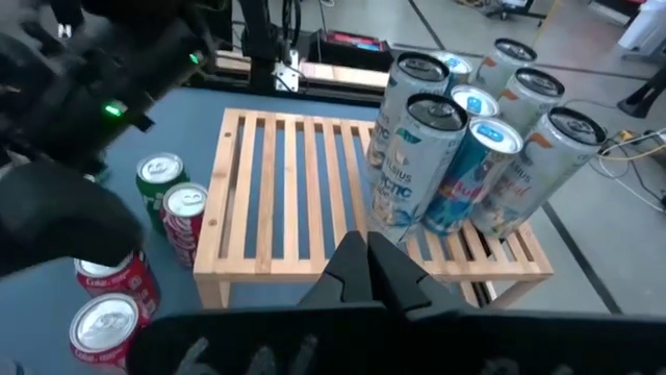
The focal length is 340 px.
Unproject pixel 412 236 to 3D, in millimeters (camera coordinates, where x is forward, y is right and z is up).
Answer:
(378, 84, -54)

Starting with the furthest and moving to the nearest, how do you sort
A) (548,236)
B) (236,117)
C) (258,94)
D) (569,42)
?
1. (569,42)
2. (548,236)
3. (258,94)
4. (236,117)

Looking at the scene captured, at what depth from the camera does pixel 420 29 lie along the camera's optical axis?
337.7cm

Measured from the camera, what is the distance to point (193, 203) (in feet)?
1.337

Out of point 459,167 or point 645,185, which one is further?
point 645,185

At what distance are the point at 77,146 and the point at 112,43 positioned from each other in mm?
62

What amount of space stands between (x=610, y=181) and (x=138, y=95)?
9.556 ft

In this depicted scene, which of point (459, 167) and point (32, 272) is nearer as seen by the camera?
point (459, 167)

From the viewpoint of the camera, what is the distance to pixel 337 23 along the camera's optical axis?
10.185 ft

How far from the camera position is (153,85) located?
0.670 feet

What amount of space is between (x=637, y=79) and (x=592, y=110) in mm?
1263

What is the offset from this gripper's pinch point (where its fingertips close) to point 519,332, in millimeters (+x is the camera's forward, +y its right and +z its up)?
(-74, 9, 3)

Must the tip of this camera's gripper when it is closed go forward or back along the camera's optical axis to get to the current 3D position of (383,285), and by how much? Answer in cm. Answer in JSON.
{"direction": "back", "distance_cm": 3.0}

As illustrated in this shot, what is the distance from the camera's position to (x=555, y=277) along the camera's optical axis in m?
1.669

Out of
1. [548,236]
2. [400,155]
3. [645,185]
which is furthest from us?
[645,185]

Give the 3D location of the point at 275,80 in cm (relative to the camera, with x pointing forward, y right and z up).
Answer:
(78.8, -14.8, 25.5)

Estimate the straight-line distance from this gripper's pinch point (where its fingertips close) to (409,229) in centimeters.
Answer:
25.4

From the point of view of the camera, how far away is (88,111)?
184mm

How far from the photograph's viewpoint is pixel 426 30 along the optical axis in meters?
3.384

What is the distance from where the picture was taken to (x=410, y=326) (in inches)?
2.43

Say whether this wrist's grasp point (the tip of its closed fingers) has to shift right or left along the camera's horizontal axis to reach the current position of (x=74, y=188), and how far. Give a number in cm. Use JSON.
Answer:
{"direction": "left", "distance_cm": 12.8}

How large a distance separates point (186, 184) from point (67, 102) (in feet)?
0.835

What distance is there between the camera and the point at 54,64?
170mm

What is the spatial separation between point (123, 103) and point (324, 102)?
0.632 meters

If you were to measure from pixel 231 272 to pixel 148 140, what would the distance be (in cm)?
42.4

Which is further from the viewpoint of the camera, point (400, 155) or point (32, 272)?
point (32, 272)

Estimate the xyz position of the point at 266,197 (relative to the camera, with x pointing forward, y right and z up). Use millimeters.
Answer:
(378, -80, -10)
